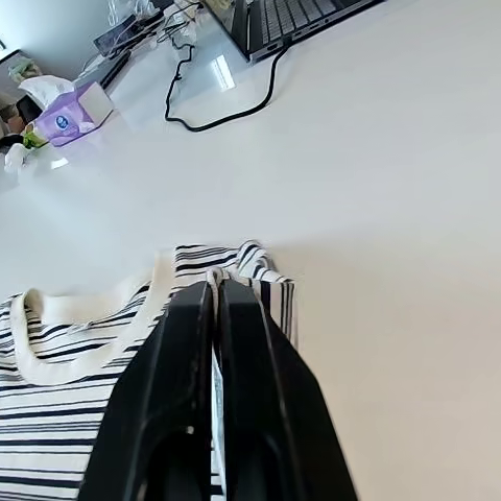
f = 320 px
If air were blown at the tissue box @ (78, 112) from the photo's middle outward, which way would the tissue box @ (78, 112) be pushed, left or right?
left
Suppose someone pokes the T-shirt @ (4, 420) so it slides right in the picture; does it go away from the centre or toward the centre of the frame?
toward the centre
